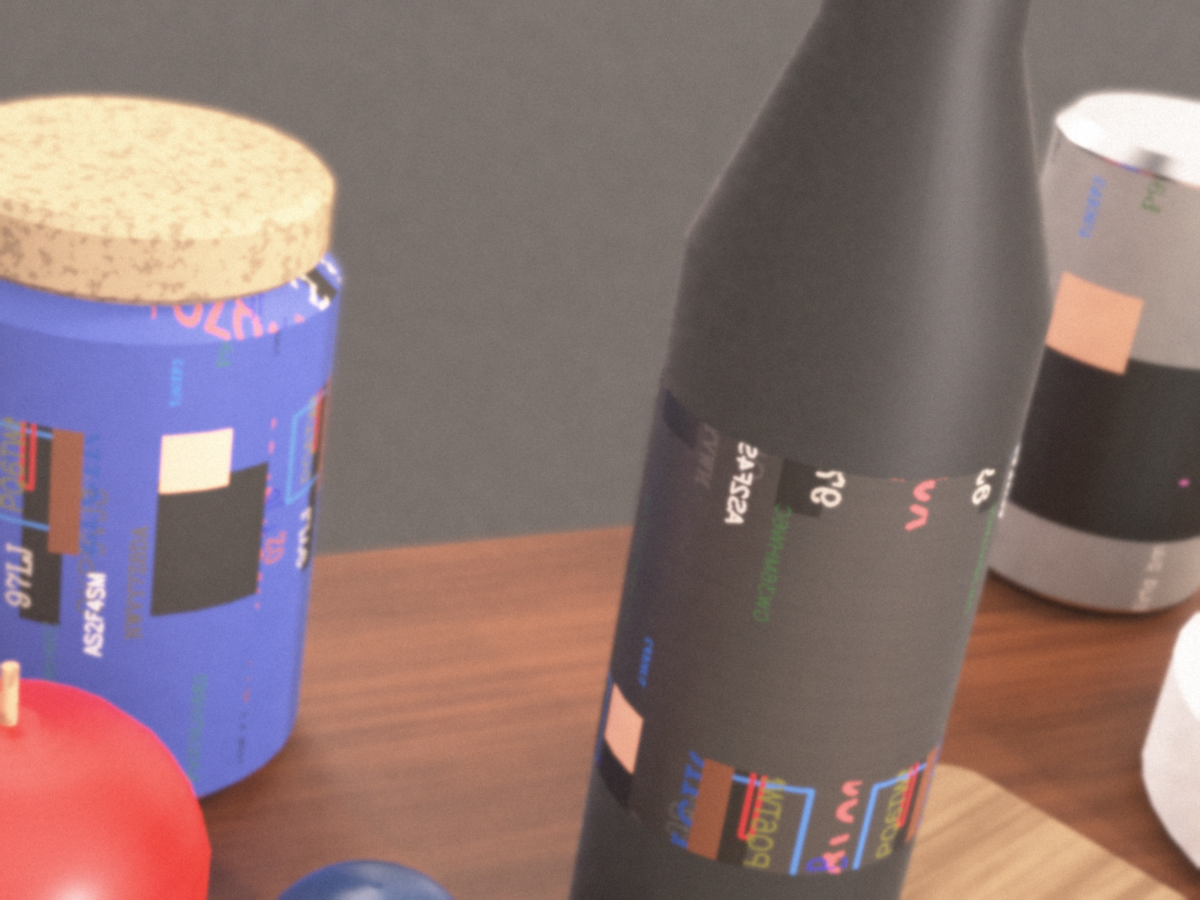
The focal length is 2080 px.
(1) From the jar at 163,415, how far is the spot at 770,358 in meters? Reply in plain English.
Solution: A string stretched from the jar at 163,415 to the spot at 770,358 would measure 0.112 metres.
(2) Depth estimate for the spot at 942,442, please. (in meters) Reply in plain English.
Solution: The spot at 942,442 lies at roughly 0.316 metres from the camera.
(3) Tell me the distance from the viewpoint to the spot at 148,795. (in meters) Reply in plain English.
Solution: Along the camera's viewing axis, the spot at 148,795 is 0.324 metres out.
(4) Which is more close to camera, the can at 1114,370 or the jar at 163,415? Reply in plain English.
Solution: Depth-wise, of the can at 1114,370 and the jar at 163,415, the nearer is the jar.
(5) Is the spot at 625,590 less than 0.2 metres from the camera? Answer yes or no.
Solution: no
(6) Check whether the distance from the camera to the spot at 770,358 exceeds 0.2 metres. Answer yes or no.
Solution: yes
(7) distance from camera to the spot at 214,208 in meters? Reply in plain English.
Solution: The distance from the camera to the spot at 214,208 is 0.360 metres.
